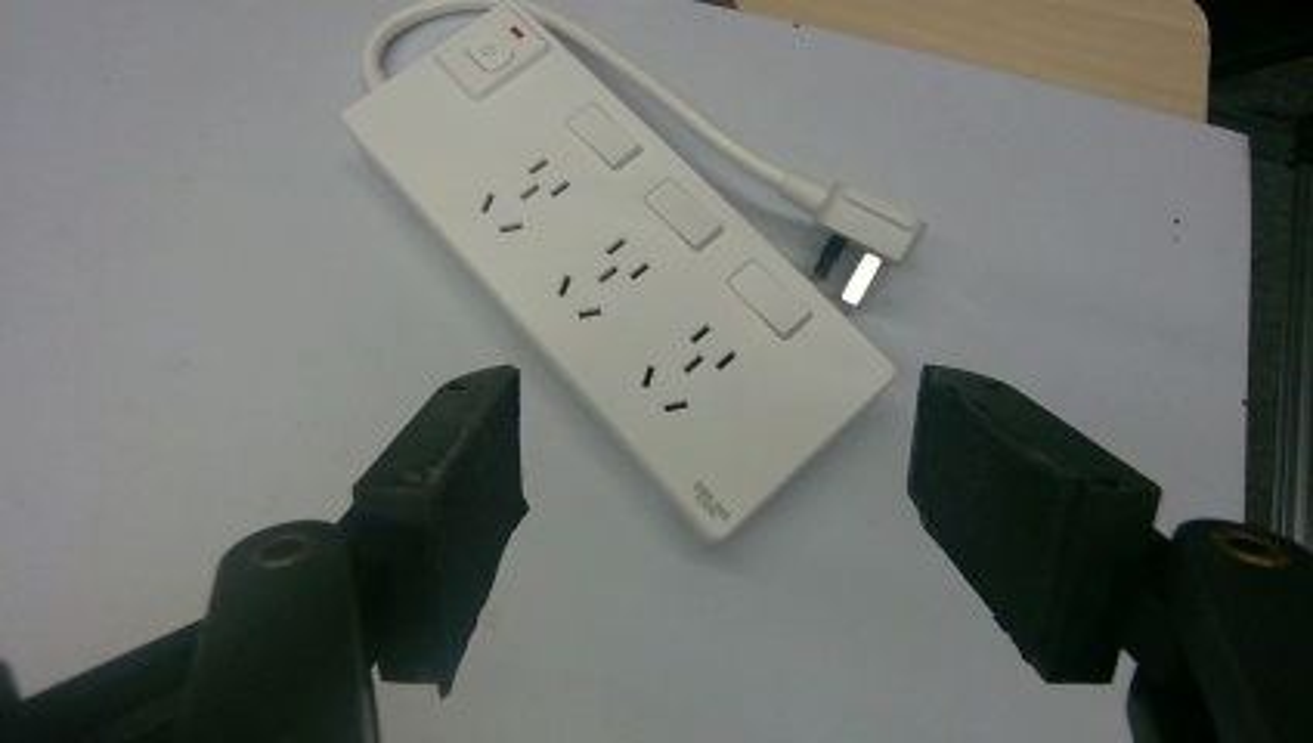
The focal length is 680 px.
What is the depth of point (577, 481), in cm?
23.9
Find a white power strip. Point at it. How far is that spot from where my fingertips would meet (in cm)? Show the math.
Where the fingertips would meet: at (708, 410), depth ≈ 11.2 cm
White power strip: at (716, 363), depth ≈ 22.7 cm
Forward = object depth − fingertip depth = 22.7 − 11.2 = 11.5 cm
Right of the fingertips ≈ 1.2 cm
Down from the fingertips ≈ -0.9 cm
Distance = √(forward² + right² + down²) = √(11.5² + 1.2² + (-0.9)²) = 11.6 cm
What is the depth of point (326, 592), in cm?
6.1
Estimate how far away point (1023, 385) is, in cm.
25.0
